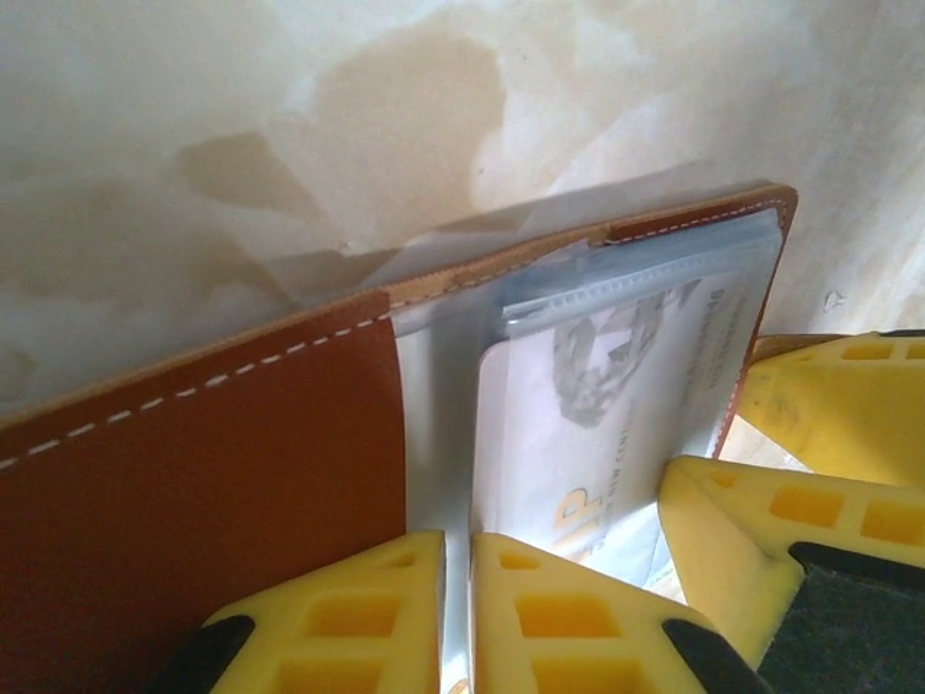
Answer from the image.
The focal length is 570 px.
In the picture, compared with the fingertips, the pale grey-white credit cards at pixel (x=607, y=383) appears higher.
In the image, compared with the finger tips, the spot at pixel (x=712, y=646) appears lower.
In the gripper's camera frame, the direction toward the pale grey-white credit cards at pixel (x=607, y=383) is up.
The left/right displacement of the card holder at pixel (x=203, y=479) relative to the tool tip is 2.9 cm left.
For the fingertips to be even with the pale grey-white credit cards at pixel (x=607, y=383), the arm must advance 1.4 cm.
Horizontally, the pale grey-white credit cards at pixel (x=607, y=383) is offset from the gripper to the right.
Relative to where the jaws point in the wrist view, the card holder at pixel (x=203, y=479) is 3.1 cm up.
